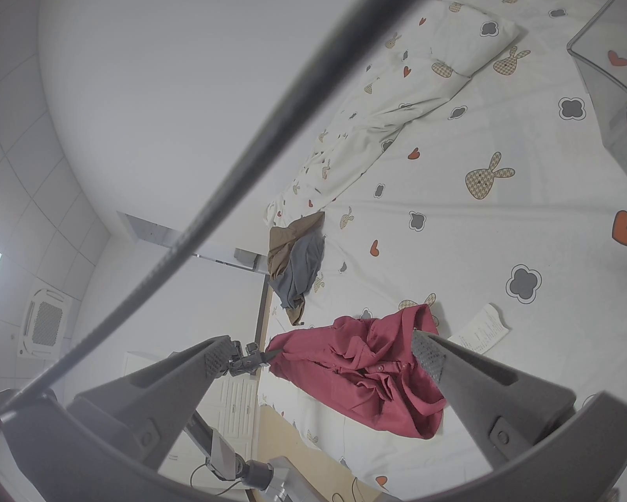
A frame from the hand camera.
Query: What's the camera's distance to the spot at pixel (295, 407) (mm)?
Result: ~646 mm.
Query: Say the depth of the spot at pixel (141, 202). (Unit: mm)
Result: ~1798 mm.
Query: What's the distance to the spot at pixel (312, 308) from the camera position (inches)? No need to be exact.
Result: ~29 in.
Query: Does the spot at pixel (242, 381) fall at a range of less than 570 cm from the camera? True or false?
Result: True.
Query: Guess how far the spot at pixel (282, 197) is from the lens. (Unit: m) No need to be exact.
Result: ~1.38 m.
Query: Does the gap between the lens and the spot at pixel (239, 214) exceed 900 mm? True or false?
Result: True.
